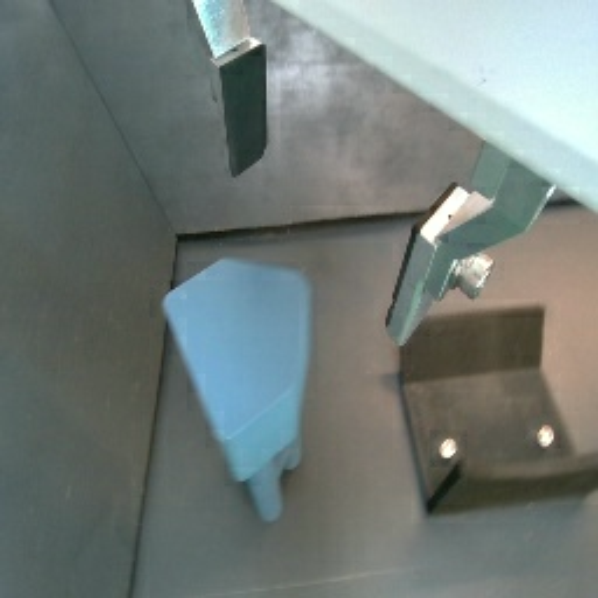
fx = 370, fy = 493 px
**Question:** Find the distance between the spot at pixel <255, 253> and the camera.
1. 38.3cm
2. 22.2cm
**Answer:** 1

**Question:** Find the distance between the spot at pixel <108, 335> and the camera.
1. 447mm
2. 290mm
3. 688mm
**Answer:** 2

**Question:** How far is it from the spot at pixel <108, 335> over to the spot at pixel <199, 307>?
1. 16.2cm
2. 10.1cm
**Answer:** 1

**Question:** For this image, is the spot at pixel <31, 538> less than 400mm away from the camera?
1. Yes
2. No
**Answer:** 1

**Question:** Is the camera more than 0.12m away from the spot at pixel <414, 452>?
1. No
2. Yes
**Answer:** 2

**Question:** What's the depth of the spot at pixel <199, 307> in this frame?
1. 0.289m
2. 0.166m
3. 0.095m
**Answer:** 2

